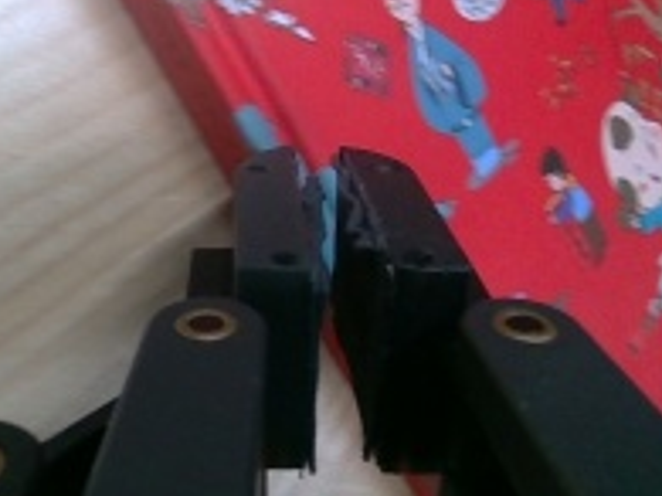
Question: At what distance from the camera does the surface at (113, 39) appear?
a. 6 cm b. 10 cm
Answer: b. 10 cm

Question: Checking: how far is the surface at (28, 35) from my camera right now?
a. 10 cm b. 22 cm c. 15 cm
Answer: a. 10 cm

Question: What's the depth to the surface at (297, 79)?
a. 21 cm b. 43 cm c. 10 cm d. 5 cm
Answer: c. 10 cm

